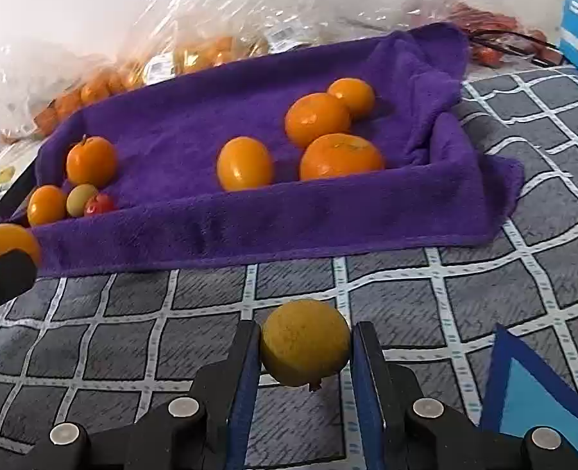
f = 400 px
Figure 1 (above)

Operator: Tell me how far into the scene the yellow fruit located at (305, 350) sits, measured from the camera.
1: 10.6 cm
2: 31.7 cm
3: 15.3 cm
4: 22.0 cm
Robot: 1
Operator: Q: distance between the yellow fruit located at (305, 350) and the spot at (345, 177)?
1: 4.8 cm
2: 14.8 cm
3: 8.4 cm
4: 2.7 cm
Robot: 3
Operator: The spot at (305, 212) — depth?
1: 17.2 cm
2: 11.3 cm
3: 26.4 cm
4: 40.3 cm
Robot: 1
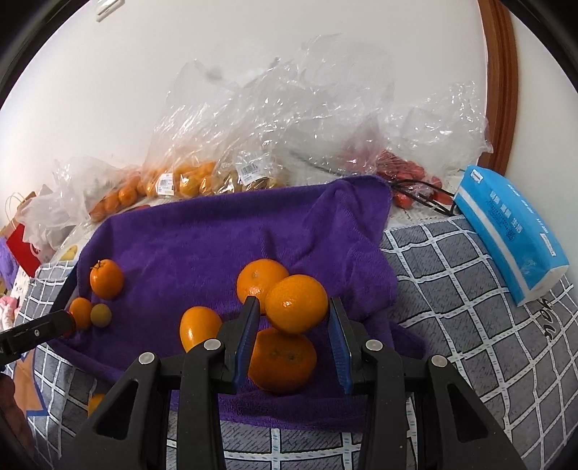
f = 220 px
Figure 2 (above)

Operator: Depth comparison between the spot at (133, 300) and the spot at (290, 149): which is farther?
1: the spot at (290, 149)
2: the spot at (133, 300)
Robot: 1
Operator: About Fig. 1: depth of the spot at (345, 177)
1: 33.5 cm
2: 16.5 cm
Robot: 2
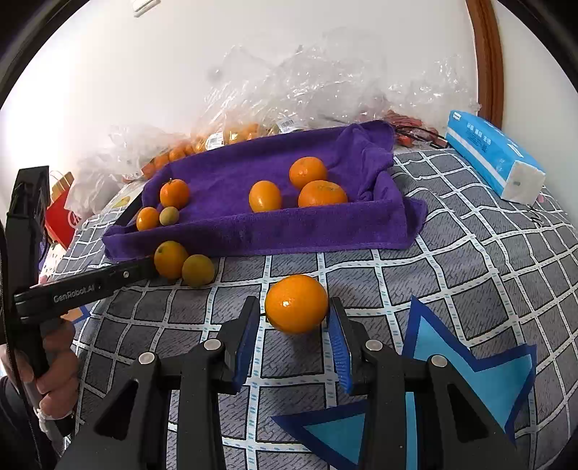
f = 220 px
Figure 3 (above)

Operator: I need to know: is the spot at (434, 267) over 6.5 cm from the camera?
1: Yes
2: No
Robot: 1
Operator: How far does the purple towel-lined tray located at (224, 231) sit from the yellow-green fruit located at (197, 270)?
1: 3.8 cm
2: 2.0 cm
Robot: 1
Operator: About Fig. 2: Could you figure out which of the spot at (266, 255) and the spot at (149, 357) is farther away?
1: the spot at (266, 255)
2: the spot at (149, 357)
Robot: 1
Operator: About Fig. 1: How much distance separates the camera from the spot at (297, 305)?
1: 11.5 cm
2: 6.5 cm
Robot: 1
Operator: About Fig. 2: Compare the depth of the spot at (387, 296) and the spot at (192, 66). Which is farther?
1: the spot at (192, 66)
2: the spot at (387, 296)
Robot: 1
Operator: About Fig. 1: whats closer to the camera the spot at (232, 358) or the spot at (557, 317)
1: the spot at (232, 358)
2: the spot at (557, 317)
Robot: 1
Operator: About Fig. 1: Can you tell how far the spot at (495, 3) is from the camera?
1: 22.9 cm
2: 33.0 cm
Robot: 2
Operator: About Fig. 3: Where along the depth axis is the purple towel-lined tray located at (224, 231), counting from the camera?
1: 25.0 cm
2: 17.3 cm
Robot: 2
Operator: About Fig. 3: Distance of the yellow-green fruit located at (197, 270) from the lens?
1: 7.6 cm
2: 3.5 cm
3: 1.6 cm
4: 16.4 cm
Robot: 4
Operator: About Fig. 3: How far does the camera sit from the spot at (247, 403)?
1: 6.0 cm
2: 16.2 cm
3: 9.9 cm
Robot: 3
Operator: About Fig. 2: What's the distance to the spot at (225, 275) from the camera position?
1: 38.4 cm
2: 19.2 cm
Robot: 2
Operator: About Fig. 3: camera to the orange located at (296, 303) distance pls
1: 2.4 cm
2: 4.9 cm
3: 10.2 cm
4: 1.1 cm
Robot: 3
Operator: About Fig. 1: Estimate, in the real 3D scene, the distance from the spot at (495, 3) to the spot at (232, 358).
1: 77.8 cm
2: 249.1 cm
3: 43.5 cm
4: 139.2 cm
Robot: 3
